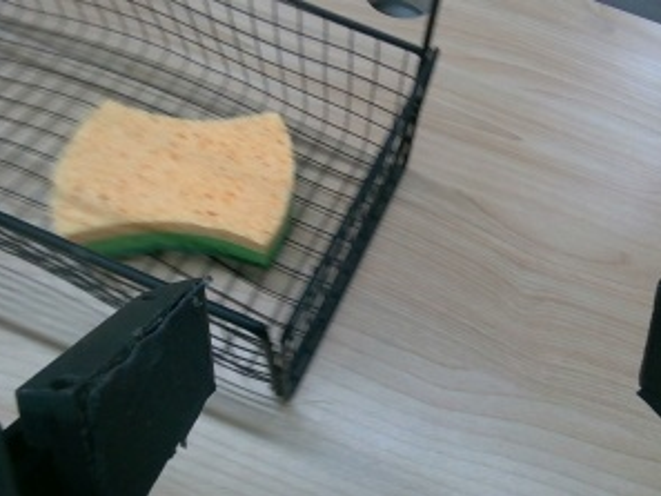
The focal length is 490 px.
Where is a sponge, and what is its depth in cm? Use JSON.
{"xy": [174, 183], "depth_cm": 20.9}
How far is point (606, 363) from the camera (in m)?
0.227
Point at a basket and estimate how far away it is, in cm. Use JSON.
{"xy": [190, 58], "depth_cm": 28.7}
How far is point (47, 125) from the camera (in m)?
0.251
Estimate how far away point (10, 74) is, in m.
0.265
